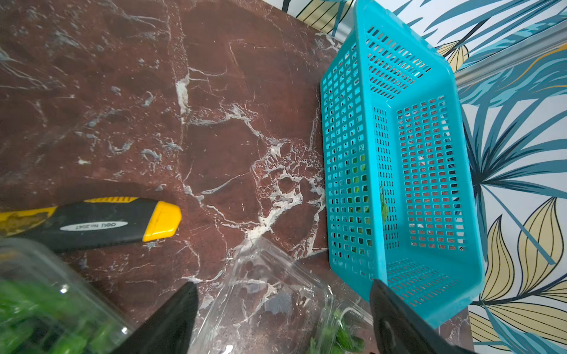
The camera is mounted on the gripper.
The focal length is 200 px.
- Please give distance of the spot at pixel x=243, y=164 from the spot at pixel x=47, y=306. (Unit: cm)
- Around 18.2 centimeters.
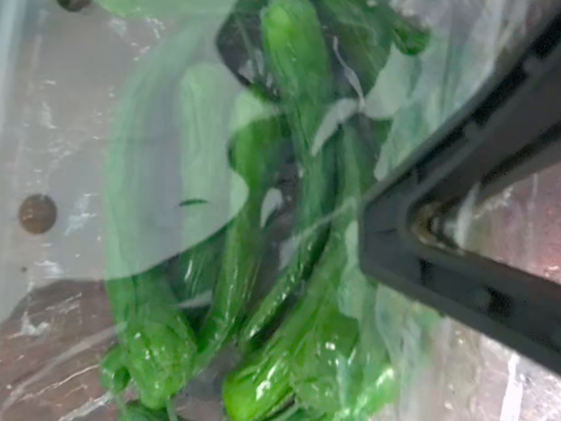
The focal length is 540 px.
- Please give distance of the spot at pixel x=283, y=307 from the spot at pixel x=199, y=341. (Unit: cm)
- Around 2.4 centimeters.
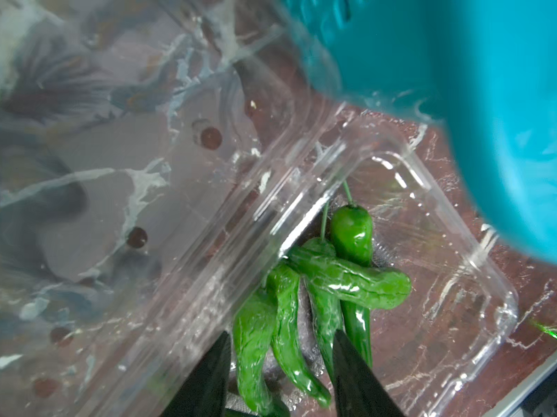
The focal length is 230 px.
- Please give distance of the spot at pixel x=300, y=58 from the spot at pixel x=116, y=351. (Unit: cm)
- Around 16.8 centimeters.
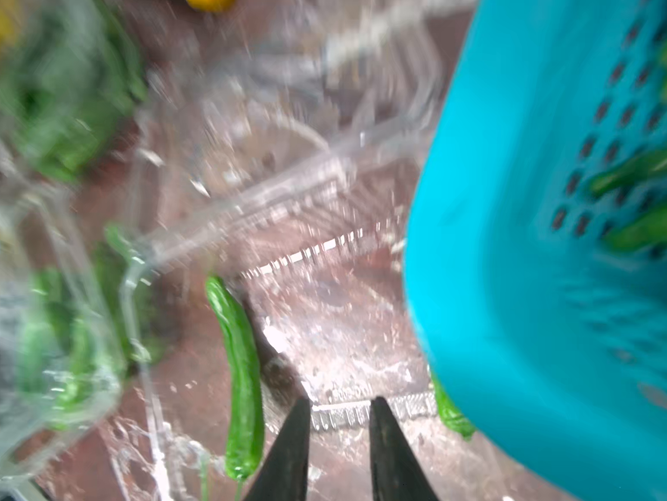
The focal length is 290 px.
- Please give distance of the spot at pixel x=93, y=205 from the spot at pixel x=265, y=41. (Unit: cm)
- Around 18.7 centimeters.
